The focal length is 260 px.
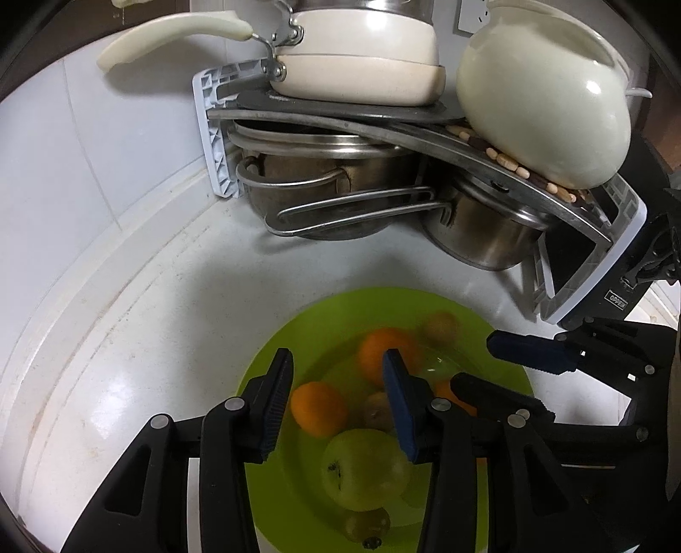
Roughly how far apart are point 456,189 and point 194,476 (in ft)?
1.030

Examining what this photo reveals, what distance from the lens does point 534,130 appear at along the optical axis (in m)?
0.105

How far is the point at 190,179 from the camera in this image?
249 mm

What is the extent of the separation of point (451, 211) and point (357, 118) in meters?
0.123

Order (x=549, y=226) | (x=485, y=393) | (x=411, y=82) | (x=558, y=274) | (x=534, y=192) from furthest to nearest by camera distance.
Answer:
(x=558, y=274) > (x=549, y=226) > (x=411, y=82) > (x=534, y=192) > (x=485, y=393)

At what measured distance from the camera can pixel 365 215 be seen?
185 mm

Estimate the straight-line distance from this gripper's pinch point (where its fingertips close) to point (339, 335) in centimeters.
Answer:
5.7

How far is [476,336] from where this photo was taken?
0.608 feet

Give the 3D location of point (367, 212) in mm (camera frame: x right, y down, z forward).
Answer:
(22, -56, 187)

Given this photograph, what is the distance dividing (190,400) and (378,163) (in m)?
0.235

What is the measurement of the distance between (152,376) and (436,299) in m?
0.241

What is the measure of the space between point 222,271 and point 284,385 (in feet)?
0.552

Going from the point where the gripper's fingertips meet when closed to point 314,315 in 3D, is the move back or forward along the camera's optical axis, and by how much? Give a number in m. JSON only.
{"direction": "forward", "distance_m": 0.057}

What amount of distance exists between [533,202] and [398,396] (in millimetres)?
157

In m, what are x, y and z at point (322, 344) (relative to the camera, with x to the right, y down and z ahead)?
(-0.011, 0.039, 0.182)

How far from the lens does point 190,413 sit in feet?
0.502

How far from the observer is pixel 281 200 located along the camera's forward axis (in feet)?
0.723

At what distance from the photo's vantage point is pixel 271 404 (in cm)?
8.1

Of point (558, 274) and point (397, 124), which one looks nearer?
point (397, 124)

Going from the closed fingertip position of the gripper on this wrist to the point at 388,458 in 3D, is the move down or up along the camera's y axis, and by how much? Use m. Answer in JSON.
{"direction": "down", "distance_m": 0.048}

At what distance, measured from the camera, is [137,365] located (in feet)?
0.548

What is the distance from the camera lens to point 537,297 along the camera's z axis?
0.228 metres

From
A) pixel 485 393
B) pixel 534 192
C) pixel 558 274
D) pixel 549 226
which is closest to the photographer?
pixel 485 393

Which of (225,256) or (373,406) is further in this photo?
(225,256)

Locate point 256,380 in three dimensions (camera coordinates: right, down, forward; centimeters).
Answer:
(-3.2, 3.6, 9.4)

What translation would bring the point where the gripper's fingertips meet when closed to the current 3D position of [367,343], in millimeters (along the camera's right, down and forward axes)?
(19, 1, 38)

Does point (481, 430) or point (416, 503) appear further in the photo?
point (416, 503)
